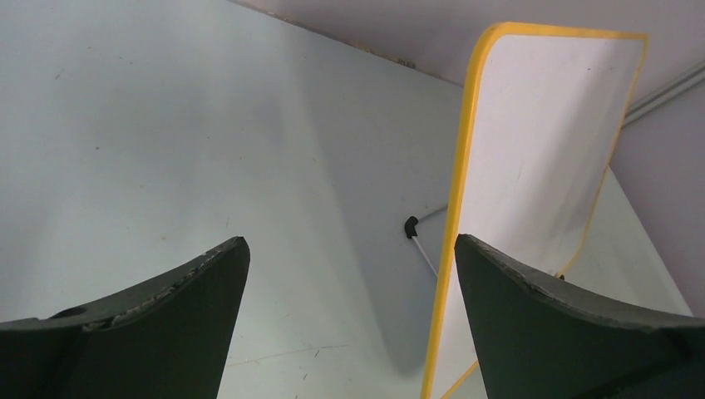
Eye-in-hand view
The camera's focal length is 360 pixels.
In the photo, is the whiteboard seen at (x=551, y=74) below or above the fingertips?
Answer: Above.
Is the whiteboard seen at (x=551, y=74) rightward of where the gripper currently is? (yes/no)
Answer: Yes.
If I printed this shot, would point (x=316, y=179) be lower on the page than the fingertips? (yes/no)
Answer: No.
